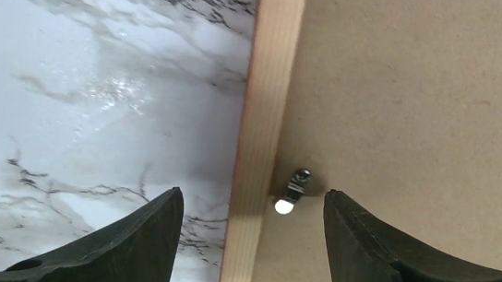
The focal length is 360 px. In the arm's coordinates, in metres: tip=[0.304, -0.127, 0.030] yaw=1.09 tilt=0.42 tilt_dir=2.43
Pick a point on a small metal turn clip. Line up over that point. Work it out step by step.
Small metal turn clip: at (296, 187)
Spot straight below the gripper: (254, 193)
Offset right in the image ≈ 0.018 m
Offset up in the image ≈ 0.000 m
Image right, in the arm's axes = (cos(yaw), sin(yaw)) = (cos(1.09), sin(1.09)) = (0.462, 0.887)
Image up, in the arm's axes = (-sin(yaw), cos(yaw)) = (-0.887, 0.462)
Move = offset right × image right + offset up × image up = 0.018 × (0.462, 0.887) + 0.000 × (-0.887, 0.462) = (0.008, 0.016) m
Target = tip + move = (0.304, -0.127) + (0.008, 0.016) = (0.312, -0.111) m
Length of the move = √(0.008² + 0.016²) = 0.018 m
Lined up already (within 0.02 m)? 0.018 < 0.02, so yes
